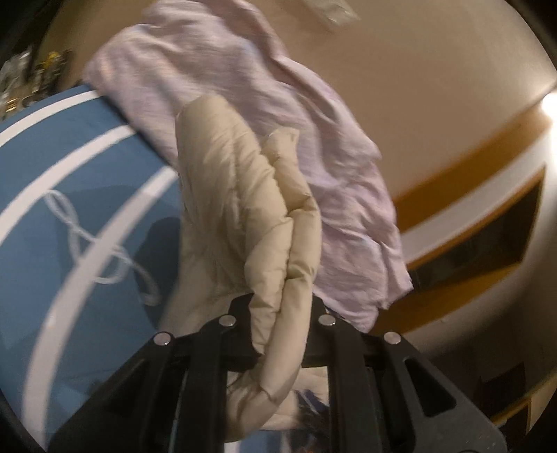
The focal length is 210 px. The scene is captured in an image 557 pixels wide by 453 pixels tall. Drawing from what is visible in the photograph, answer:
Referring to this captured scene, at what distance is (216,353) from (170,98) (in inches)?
16.37

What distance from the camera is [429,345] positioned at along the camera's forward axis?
5.618 ft

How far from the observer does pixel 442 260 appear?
4.124ft

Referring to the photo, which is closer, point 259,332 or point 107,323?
point 259,332

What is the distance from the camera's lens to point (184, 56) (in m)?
0.273

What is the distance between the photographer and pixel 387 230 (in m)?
0.537

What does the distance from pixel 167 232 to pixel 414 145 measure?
2.101ft

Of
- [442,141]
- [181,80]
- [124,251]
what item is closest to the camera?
[124,251]

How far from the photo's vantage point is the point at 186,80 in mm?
304

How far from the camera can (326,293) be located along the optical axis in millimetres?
614

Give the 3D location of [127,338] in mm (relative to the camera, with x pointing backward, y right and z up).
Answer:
(-179, -176, -130)

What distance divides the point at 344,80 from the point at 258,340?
54.7 centimetres

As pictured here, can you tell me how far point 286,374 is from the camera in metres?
0.064

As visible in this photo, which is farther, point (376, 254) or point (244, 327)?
point (376, 254)

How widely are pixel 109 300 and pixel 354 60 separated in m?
0.644

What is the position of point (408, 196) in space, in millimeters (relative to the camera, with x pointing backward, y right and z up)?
(-592, 421, 99)

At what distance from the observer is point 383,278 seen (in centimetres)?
59.6

